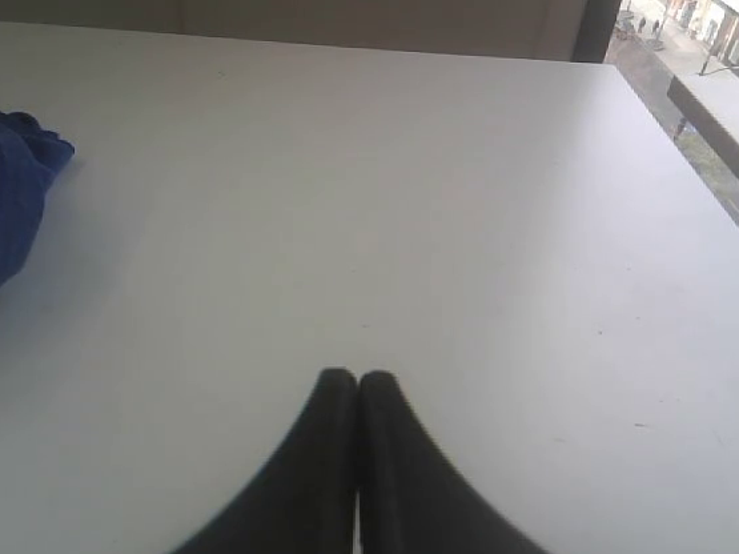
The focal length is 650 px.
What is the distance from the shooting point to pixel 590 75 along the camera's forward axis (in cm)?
68.8

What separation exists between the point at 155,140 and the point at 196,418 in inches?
10.91

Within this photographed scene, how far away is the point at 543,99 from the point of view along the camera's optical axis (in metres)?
0.632

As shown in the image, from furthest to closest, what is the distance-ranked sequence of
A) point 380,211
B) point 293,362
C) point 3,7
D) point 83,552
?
point 3,7 → point 380,211 → point 293,362 → point 83,552

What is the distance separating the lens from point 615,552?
0.279 meters

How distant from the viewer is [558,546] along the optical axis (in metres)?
0.278

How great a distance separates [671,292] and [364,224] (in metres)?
0.198

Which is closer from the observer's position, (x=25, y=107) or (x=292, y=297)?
(x=292, y=297)

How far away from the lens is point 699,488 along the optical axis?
30.6 cm

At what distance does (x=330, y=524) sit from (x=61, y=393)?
28.2 centimetres

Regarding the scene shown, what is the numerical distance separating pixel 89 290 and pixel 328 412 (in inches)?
12.23

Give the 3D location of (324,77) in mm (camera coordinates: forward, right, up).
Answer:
(628, -44, 193)

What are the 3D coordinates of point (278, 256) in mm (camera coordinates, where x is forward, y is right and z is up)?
(409, -57, 13)

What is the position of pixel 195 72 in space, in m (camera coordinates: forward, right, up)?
(0.612, -0.165, 0.193)

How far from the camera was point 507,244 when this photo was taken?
0.440m

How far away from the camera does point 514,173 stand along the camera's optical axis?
0.515 m

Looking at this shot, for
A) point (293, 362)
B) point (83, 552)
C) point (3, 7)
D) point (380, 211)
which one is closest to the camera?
point (83, 552)

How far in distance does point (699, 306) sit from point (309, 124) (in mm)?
325

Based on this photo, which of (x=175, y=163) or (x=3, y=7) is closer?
(x=175, y=163)

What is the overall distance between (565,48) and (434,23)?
0.263 metres

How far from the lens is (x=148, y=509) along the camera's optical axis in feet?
0.897

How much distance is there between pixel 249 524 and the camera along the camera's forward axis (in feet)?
0.234

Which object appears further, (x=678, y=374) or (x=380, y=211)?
(x=380, y=211)
